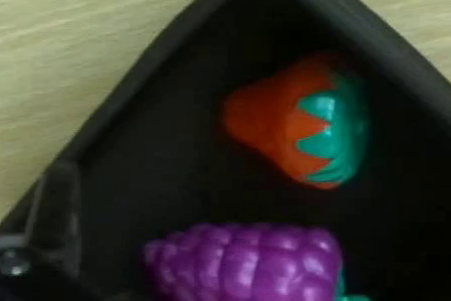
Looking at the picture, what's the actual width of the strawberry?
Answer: 1.6 inches
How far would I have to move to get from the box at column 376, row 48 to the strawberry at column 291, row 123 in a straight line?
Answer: 1.5 inches
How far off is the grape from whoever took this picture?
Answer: 10.3 inches
